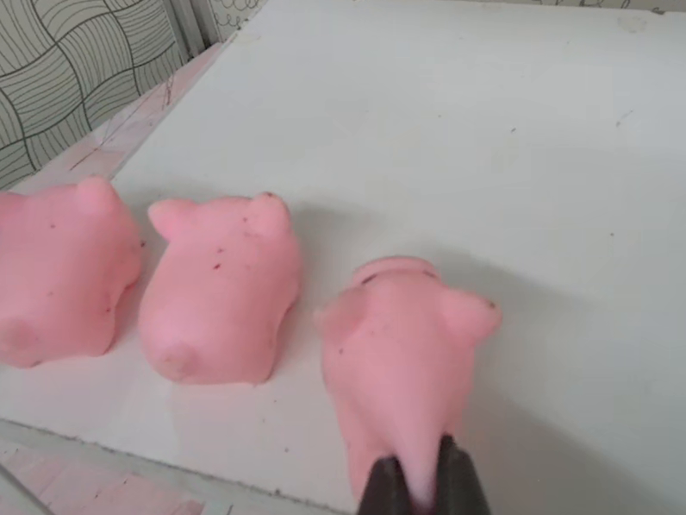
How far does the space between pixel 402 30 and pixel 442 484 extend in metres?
0.180

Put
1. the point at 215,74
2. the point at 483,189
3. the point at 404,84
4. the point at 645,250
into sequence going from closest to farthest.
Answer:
the point at 645,250 < the point at 483,189 < the point at 404,84 < the point at 215,74

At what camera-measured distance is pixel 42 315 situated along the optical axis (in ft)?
0.441

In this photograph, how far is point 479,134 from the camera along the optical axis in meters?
0.179

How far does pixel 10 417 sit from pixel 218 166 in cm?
8.1

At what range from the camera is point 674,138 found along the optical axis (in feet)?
0.536

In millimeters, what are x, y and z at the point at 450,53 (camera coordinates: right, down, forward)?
(41, -73, 210)

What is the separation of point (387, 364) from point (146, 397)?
65 mm

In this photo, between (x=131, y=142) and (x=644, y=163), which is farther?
(x=131, y=142)

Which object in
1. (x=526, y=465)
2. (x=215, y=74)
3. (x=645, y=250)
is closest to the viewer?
(x=526, y=465)

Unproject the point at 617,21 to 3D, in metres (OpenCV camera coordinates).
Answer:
(0.109, -0.086, 0.207)

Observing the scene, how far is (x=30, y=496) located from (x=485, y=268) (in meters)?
0.134

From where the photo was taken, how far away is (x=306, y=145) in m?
0.188

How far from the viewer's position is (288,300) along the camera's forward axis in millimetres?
137

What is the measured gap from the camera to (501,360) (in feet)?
0.425

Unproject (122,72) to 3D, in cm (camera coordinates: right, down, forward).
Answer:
(-21.2, -17.1, 57.3)

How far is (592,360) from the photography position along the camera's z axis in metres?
0.126

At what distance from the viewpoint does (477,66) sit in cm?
20.2

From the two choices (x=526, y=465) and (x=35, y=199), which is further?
(x=35, y=199)

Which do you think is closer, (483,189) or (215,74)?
(483,189)

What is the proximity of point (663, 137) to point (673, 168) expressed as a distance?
0.045 feet

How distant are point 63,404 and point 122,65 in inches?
19.56

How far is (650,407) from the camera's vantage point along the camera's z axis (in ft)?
0.383
